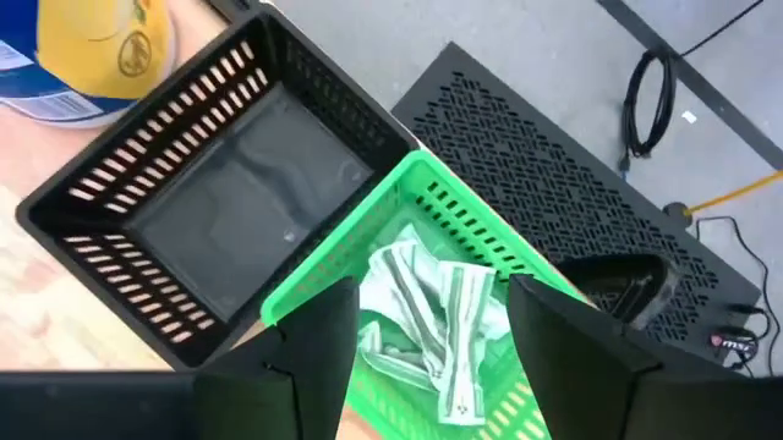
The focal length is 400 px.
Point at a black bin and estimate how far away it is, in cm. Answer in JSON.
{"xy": [226, 214], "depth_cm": 23.2}
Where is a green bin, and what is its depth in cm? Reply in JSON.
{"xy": [390, 232], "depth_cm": 24.1}
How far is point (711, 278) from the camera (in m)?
0.561
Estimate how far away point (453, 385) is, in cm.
21.3
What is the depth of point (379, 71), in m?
1.068
